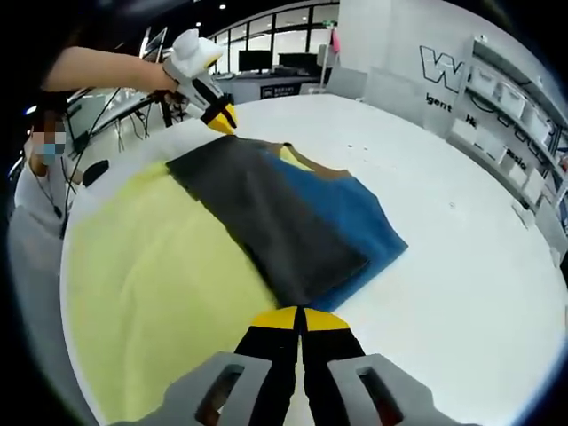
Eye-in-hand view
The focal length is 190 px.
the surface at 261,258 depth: 0.157 metres
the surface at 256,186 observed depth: 0.222 metres
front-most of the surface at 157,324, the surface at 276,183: the surface at 157,324
